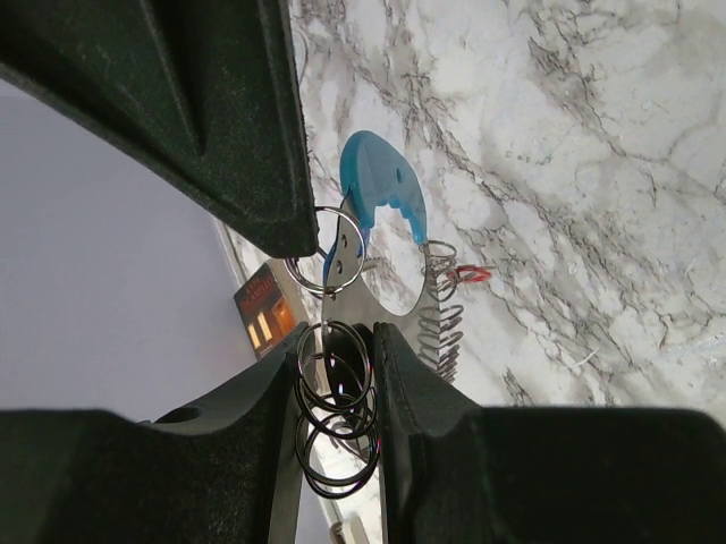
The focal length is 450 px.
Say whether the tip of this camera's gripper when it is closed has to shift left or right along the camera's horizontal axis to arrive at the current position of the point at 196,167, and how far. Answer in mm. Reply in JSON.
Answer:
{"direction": "left", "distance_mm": 32}

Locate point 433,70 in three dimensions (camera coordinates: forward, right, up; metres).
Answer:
(0.459, 0.069, 0.215)

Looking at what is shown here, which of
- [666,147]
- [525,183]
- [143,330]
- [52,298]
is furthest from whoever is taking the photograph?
[143,330]

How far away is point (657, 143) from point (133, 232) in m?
0.644

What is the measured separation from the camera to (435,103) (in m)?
0.462

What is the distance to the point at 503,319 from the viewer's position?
43.8cm

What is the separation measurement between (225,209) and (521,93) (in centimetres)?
37.9

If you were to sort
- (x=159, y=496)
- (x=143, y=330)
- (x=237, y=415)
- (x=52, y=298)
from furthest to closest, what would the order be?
(x=143, y=330) → (x=52, y=298) → (x=237, y=415) → (x=159, y=496)

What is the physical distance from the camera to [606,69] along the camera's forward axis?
36.1 centimetres

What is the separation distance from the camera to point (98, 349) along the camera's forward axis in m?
0.543

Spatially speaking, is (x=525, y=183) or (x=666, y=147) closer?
(x=666, y=147)

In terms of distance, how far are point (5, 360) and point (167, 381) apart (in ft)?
0.567

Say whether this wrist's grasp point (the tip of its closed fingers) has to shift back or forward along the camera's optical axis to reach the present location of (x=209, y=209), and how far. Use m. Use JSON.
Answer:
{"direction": "back", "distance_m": 0.043}

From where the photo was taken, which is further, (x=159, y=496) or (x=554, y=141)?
(x=554, y=141)

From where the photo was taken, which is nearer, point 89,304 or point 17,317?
point 17,317

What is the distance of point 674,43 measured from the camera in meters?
0.332

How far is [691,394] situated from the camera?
0.346 m

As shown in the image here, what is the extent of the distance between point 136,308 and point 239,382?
1.902 feet

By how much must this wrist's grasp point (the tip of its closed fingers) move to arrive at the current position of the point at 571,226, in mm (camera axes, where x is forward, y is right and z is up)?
(241, 187, 64)

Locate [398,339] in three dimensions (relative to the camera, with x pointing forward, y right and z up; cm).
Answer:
(12.5, 0.9, -1.7)

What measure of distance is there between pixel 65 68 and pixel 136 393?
0.545 m

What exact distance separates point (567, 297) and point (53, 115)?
73.0 centimetres

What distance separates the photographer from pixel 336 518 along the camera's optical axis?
24.39 inches

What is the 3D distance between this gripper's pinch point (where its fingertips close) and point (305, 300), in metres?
0.474

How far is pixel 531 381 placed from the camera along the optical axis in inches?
16.78

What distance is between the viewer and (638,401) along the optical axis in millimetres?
370

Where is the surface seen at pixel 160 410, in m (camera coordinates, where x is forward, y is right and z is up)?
(0.558, -0.261, -0.168)
